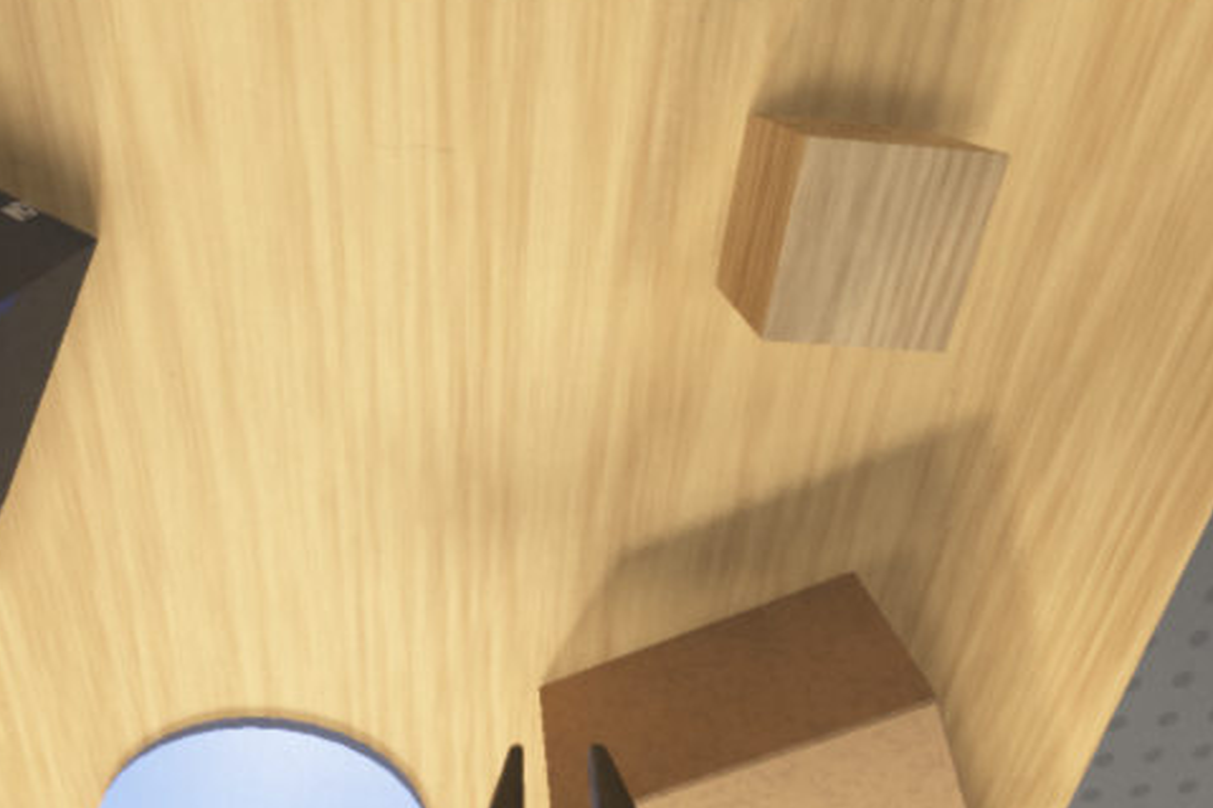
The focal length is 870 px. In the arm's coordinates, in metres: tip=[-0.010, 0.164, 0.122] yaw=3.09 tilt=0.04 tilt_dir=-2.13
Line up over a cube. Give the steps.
Cube: at (854, 231)
Going straight down, the gripper lands at: (533, 545)
Gap right in the image ~ 0.046 m
Gap up in the image ~ 0.078 m
Image right, in the arm's axes = (cos(yaw), sin(yaw)) = (cos(3.09), sin(3.09)) = (-0.999, 0.052)
Image up, in the arm's axes = (-sin(yaw), cos(yaw)) = (-0.052, -0.999)
Move = gap right * image right + gap up * image up = 0.046 * (-0.999, 0.052) + 0.078 * (-0.052, -0.999) = (-0.050, -0.076) m
New position = tip + move = (-0.010, 0.164) + (-0.050, -0.076) = (-0.060, 0.088) m
Distance to move = sqrt((-0.050)**2 + (-0.076)**2) = 0.091 m
Lined up before moving (within 0.02 m)? 0.091 >= 0.02, so no
